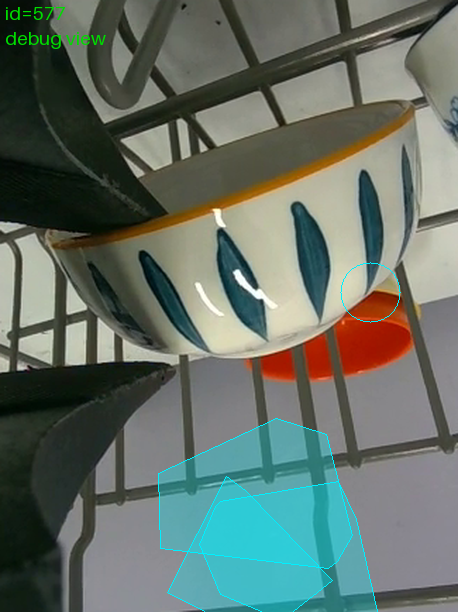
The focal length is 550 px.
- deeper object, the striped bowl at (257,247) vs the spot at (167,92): the spot at (167,92)
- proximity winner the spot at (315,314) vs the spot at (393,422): the spot at (315,314)
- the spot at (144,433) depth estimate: 605 mm
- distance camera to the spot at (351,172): 127 mm
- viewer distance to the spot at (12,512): 43 mm
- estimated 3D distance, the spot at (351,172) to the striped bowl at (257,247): 27 mm
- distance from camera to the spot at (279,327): 143 mm
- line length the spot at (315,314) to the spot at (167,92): 143 mm
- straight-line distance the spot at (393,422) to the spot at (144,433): 269 mm
